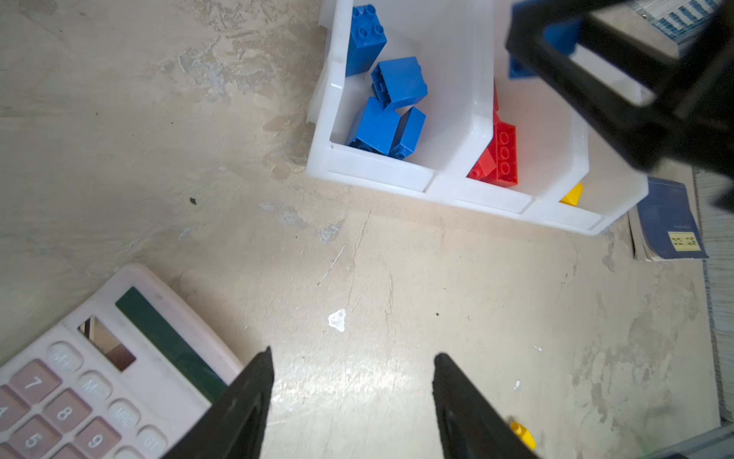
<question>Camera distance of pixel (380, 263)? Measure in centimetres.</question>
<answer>24 cm.</answer>
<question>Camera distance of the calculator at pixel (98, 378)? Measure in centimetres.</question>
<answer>14 cm.</answer>
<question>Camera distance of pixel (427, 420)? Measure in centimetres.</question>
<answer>24 cm.</answer>
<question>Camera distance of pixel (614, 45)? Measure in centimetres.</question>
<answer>13 cm.</answer>
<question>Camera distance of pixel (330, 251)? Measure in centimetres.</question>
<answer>23 cm.</answer>
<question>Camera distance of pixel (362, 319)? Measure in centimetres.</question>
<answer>23 cm.</answer>
